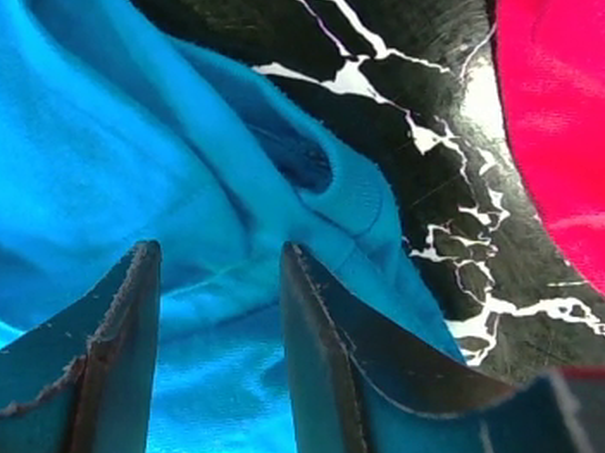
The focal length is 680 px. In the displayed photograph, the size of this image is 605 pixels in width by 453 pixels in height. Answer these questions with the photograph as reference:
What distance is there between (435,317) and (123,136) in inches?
3.24

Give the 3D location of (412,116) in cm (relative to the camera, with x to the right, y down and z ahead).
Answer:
(2.4, -2.4, 14.9)

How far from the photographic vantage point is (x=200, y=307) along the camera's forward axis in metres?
0.161

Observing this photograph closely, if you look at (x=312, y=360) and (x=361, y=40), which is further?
(x=361, y=40)

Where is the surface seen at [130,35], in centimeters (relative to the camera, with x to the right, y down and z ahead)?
(-3.8, -4.2, 14.1)

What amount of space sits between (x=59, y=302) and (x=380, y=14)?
10.3 centimetres

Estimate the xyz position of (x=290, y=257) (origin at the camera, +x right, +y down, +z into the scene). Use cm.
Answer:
(-0.3, 0.6, 13.9)

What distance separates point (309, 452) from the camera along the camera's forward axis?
108mm

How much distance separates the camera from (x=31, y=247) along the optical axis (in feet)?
0.534

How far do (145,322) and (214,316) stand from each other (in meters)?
0.040

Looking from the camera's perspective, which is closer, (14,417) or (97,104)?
(14,417)

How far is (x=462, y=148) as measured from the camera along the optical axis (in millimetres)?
150

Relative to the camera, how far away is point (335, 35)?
14.3 centimetres

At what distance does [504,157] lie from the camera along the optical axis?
15.0 centimetres

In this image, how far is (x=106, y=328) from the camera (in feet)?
0.312

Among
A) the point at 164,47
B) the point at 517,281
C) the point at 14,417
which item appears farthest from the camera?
the point at 517,281

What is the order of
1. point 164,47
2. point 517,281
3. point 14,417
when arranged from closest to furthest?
point 14,417
point 164,47
point 517,281

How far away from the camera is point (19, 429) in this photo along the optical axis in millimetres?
50

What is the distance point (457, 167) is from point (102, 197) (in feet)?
0.264

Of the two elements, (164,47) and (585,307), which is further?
(585,307)

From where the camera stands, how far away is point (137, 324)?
10.9 centimetres

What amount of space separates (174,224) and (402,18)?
6.7cm

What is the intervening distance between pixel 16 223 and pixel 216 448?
72 mm
